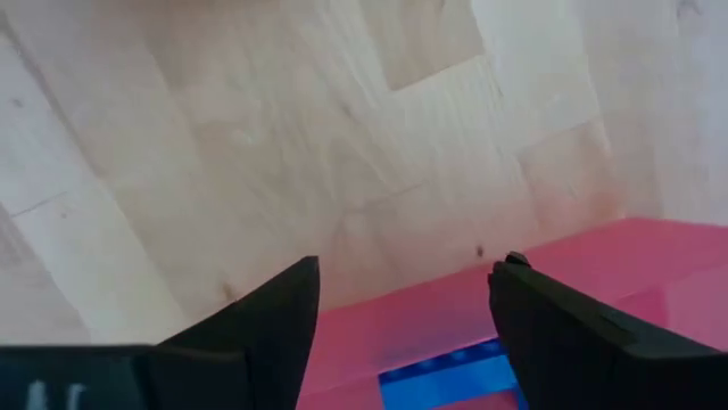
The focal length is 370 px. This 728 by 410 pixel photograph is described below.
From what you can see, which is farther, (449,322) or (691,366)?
(449,322)

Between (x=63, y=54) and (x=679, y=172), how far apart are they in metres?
0.301

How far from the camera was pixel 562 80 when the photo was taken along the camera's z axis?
0.177m

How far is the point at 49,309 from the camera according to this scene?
0.586 feet

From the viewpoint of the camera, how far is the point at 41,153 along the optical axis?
0.163m

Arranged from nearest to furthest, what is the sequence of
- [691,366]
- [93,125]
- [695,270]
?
[691,366], [695,270], [93,125]

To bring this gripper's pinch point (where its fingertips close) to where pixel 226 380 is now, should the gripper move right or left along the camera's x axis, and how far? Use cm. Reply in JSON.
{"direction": "left", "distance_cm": 3.0}

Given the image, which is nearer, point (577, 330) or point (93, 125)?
point (577, 330)

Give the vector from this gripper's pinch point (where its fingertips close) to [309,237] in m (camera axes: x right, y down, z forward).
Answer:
(-0.038, -0.003, 0.073)

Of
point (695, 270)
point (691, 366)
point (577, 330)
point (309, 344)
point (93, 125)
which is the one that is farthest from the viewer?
point (93, 125)

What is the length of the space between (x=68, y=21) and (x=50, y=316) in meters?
0.137

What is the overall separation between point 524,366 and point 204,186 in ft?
0.493

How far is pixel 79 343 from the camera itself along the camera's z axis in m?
0.184

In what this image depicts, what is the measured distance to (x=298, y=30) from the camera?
162mm

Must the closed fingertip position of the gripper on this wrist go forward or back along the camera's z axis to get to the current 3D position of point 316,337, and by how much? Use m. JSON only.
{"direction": "forward", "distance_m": 0.055}

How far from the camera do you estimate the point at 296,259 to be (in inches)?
7.26

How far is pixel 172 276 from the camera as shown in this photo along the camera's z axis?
18.1 centimetres

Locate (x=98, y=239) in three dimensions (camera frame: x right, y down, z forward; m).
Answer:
(-0.127, 0.016, 0.173)

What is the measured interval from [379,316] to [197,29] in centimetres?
15.0

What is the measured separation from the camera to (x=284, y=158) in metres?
0.173

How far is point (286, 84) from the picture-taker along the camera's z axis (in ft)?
0.546

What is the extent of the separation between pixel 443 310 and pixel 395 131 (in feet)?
0.276

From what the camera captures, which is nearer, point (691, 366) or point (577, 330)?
point (691, 366)

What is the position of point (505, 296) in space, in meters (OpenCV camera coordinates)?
(0.035, 0.023, 0.092)

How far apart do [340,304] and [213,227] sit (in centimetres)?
7.4

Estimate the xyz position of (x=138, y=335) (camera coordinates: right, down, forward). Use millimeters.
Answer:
(-115, 66, 186)

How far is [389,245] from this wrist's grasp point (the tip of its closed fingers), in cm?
7.8
